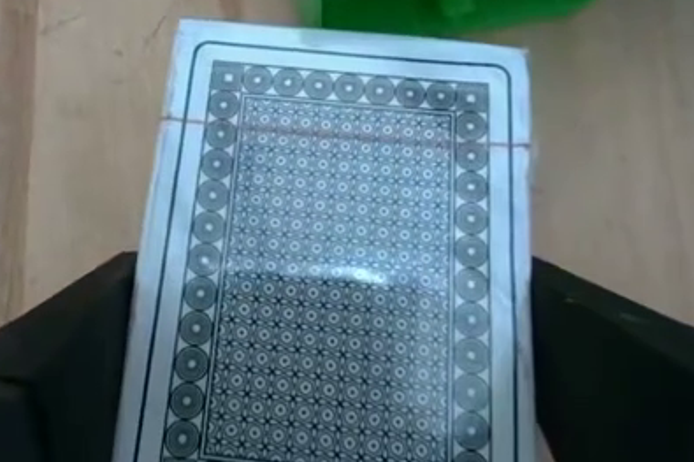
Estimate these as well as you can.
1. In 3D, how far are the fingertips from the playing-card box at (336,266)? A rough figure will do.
2 cm.
